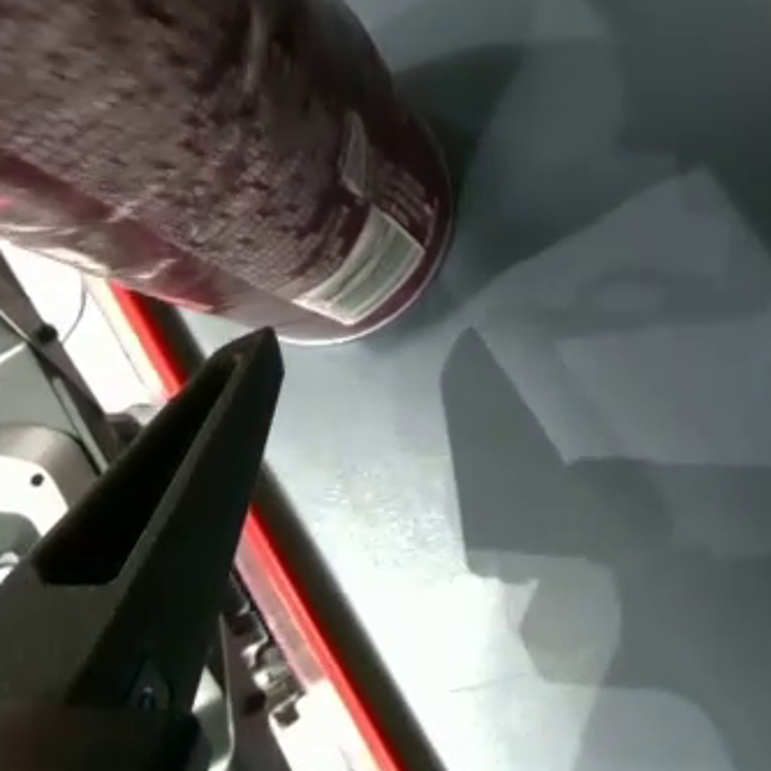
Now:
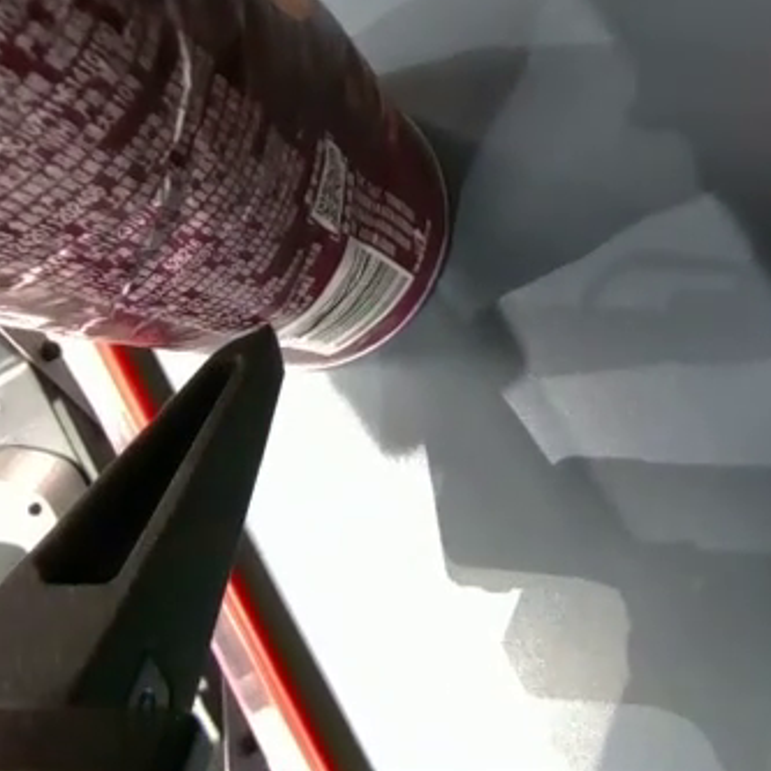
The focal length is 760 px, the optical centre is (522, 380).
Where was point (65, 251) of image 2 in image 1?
[156, 186]
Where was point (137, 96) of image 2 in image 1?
[222, 46]
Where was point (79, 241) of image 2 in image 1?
[168, 178]
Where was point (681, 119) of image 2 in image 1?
[672, 105]
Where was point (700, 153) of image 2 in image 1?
[689, 137]
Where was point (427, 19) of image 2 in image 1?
[437, 12]
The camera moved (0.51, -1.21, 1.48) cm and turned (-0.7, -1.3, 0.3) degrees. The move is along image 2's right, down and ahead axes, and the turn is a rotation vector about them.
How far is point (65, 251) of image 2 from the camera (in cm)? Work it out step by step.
Match in image 1: (156, 186)
Lens distortion: small
Corrected for the turn = (156, 186) rotated by (0.7, 1.3, -0.3) degrees = (175, 180)
Disparity in x = 175 − 65 = 110 px
Pixels from centre = 175 − 522 = -347 px
Depth = (focal length × move right − pixels from centre × move ahead) ÷ disparity = (760 × 0.51 − (-347) × 1.48) ÷ 110 = (387.6 − (-513.56)) ÷ 110 = 901.16 ÷ 110 = 8.2 cm
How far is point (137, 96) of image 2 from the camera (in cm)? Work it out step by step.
Match in image 1: (222, 46)
Lens distortion: small
Corrected for the turn = (222, 46) rotated by (0.7, 1.3, -0.3) degrees = (238, 39)
Disparity in x = 238 − 137 = 101 px
Pixels from centre = 238 − 522 = -284 px
Depth = (focal length × move right − pixels from centre × move ahead) ÷ disparity = (760 × 0.51 − (-284) × 1.48) ÷ 101 = (387.6 − (-420.32)) ÷ 101 = 807.92 ÷ 101 = 8.0 cm
